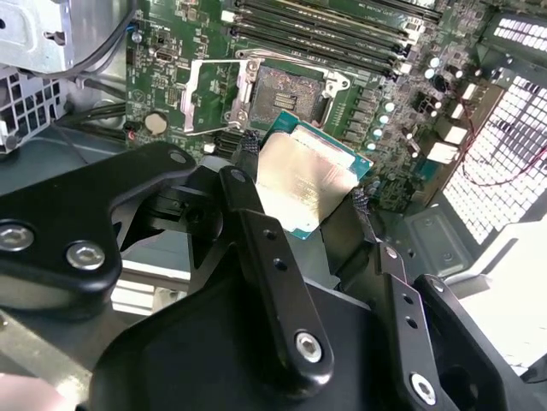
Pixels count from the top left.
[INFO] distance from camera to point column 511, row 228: 22.1 centimetres
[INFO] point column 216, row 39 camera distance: 28.1 centimetres
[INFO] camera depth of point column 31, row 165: 29.1 centimetres
